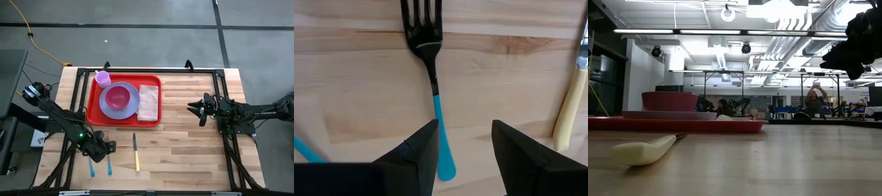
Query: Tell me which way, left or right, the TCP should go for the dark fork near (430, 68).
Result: left
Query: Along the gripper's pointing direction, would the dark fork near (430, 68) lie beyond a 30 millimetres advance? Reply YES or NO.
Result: YES
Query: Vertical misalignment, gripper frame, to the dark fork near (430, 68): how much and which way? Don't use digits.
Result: twenty-nine millimetres up
